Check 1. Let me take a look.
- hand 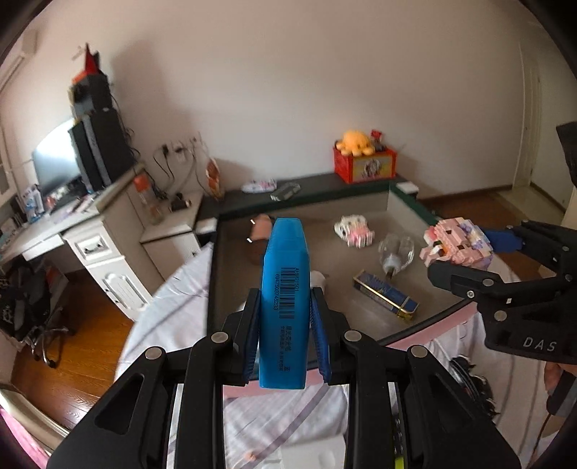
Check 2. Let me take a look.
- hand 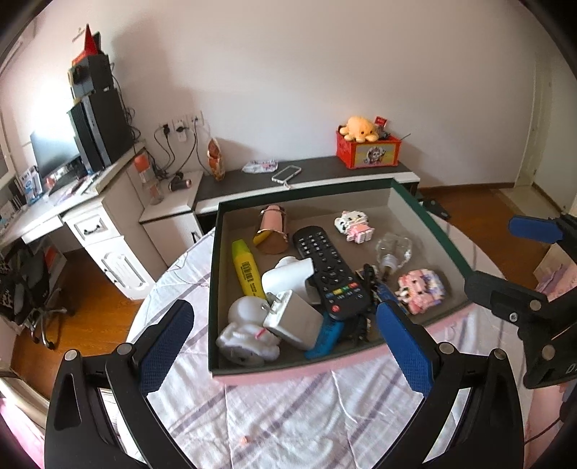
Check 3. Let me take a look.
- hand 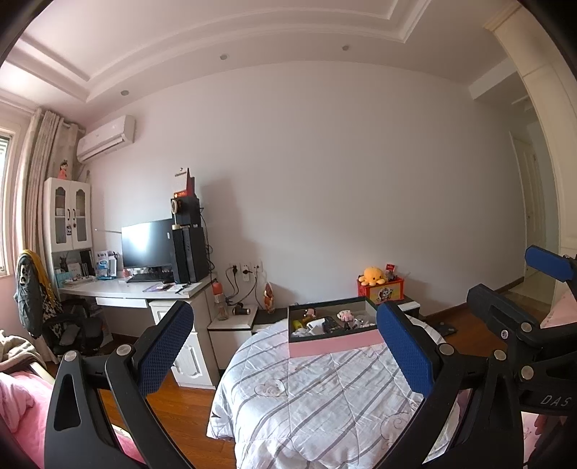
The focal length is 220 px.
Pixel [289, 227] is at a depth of 1644mm.
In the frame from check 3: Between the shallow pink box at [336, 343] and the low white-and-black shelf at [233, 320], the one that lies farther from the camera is the low white-and-black shelf.
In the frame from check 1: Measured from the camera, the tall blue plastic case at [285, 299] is 101mm away.
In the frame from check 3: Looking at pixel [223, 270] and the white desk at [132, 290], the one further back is pixel [223, 270].
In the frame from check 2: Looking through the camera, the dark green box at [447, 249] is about 214mm away.
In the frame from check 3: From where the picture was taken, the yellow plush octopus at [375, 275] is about 1449mm away.
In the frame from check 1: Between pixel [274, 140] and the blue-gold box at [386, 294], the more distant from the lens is pixel [274, 140].
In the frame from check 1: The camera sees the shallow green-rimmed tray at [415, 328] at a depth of 135mm.
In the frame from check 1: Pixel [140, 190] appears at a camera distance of 854mm.
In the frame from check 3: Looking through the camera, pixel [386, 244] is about 1637mm away.
